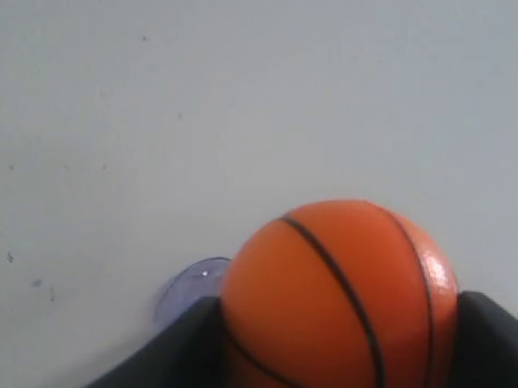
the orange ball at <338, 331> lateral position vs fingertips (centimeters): 0.2 left
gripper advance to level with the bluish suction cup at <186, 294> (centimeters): 8.3
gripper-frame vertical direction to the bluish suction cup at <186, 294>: down
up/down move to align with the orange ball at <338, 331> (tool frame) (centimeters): 1.4 up
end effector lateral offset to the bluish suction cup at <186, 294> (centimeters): 6.0 left
